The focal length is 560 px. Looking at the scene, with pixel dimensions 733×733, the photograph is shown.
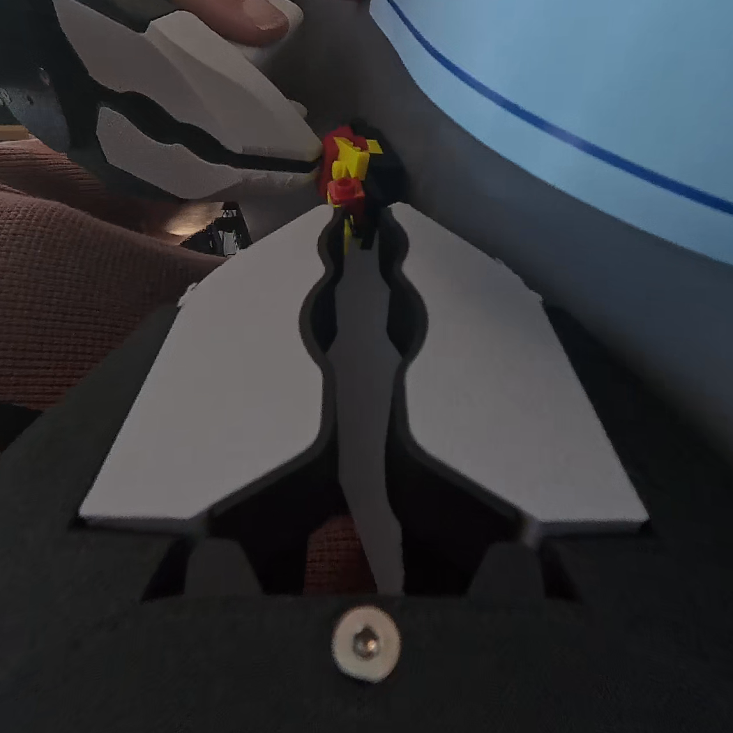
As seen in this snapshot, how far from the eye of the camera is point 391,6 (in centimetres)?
11.2

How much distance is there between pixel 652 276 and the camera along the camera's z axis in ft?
0.282

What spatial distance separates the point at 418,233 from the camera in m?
0.110

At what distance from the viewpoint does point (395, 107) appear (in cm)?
14.9

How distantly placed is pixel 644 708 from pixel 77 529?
57 millimetres

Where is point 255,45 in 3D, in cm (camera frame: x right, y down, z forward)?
(-3.3, -9.6, 15.0)

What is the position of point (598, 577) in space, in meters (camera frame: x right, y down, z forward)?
(0.024, 0.020, 0.064)

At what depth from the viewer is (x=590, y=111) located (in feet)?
0.204

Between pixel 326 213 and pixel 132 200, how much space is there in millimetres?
280

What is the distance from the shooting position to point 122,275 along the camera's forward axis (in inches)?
10.46

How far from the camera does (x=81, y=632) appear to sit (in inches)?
2.34

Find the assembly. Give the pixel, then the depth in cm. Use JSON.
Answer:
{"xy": [358, 158], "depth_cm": 13.2}

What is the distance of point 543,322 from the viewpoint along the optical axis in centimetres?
9.2

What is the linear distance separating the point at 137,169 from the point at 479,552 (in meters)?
0.170

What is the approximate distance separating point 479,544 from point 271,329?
1.67 inches
